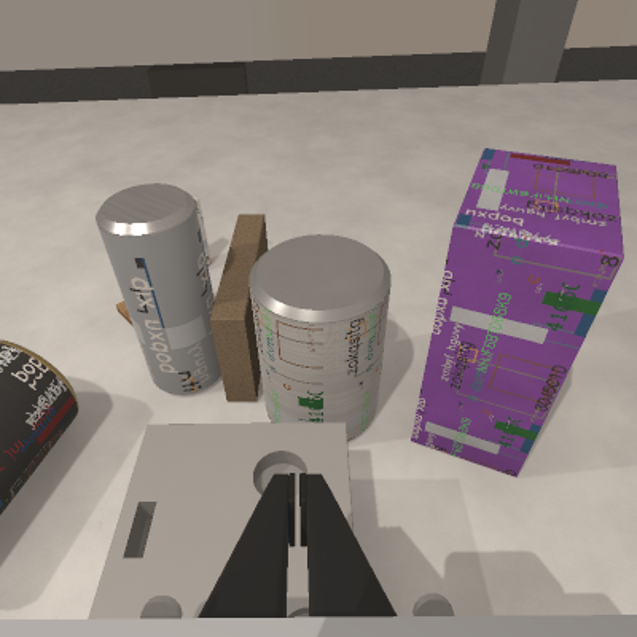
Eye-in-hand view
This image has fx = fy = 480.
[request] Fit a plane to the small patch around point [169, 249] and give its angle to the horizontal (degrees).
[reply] about 90 degrees
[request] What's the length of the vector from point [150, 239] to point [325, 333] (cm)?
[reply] about 10.2 centimetres
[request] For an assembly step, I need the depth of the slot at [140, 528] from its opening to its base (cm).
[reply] about 1.4 centimetres
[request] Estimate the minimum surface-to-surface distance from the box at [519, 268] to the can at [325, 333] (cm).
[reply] about 2.5 centimetres
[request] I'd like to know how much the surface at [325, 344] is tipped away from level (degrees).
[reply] about 90 degrees
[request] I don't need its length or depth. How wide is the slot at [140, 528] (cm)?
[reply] about 0.8 centimetres
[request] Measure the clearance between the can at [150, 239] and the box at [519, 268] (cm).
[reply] about 13.4 centimetres
